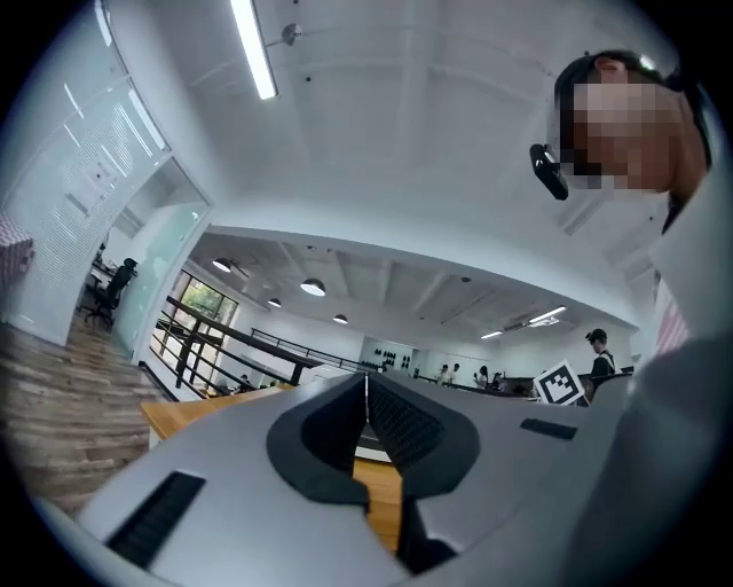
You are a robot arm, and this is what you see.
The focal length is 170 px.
From the camera's viewpoint, is point (504, 353) closer in than point (381, 138)? Return a boolean. False
Which of point (289, 308) and point (301, 146) is at the greater distance from the camera? Point (289, 308).
What distance separates point (320, 150) from the camera? Roughly 2.35 meters.
Find the distance between point (239, 224) and the camera. Roughly 1.95 meters.
Would you say point (432, 237) sits under 2 meters away from the camera? Return a boolean. True
Taking depth into account, what's the distance between point (320, 150) and point (504, 353)? Roughly 9.39 meters.
Could you work out the distance between point (432, 237) and point (239, 224)? Roughly 2.43 meters.
Distance of point (301, 146) relative to point (381, 138)? Roughly 1.26 meters.
